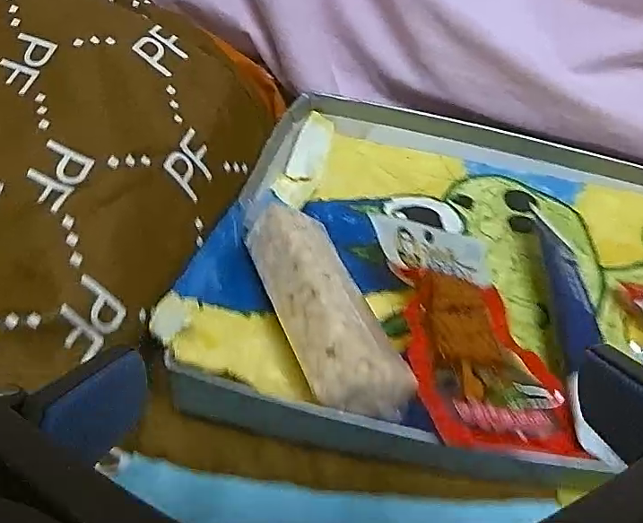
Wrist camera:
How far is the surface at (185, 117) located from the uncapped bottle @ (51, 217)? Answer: Not in the image
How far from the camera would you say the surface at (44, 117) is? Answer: 11.7 inches
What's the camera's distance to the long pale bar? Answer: 11.5 inches
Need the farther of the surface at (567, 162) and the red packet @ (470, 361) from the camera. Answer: The surface at (567, 162)
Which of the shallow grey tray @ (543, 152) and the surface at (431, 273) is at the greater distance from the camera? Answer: The shallow grey tray @ (543, 152)
